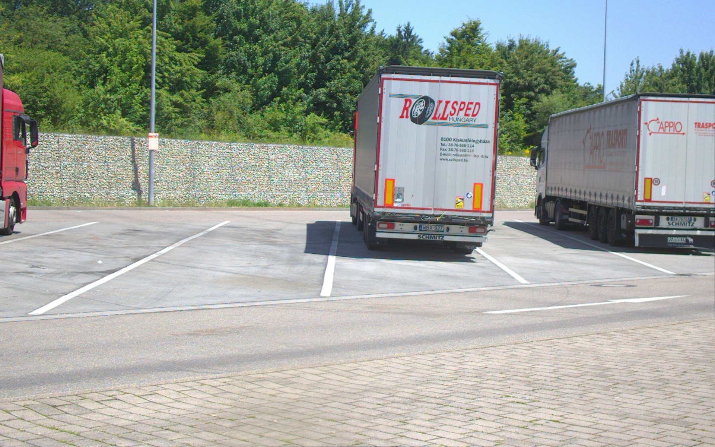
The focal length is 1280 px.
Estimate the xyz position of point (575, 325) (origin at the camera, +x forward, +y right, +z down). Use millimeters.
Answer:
(14742, 2541, 1220)

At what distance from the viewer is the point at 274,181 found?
174ft

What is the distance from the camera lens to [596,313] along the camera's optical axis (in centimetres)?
1653

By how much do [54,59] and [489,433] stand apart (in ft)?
145

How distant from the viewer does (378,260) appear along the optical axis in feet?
85.4

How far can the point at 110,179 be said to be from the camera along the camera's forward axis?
47.2 m

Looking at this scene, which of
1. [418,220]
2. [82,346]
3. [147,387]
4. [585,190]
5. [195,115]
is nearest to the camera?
[147,387]

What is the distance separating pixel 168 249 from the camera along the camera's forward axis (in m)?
26.7

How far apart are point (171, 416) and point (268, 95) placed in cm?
4926

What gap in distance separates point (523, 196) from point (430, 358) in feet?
179

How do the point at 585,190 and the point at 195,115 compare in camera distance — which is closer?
the point at 585,190

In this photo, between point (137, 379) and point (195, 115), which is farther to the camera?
point (195, 115)

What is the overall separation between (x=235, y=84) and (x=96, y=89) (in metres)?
6.63

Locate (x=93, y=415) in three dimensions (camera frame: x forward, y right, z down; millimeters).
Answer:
(7762, -1592, 1190)

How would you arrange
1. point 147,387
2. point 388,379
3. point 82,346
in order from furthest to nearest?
point 82,346, point 388,379, point 147,387

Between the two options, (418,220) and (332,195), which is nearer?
(418,220)

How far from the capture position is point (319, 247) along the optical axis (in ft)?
96.3

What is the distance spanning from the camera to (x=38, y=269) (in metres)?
21.1

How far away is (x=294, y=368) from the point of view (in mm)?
10775

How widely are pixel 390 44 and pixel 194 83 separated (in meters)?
13.8

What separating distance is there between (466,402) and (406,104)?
1826 centimetres

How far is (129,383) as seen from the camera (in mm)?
9704

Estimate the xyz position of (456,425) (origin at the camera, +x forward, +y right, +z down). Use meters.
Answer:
(7.81, 0.62, 1.25)
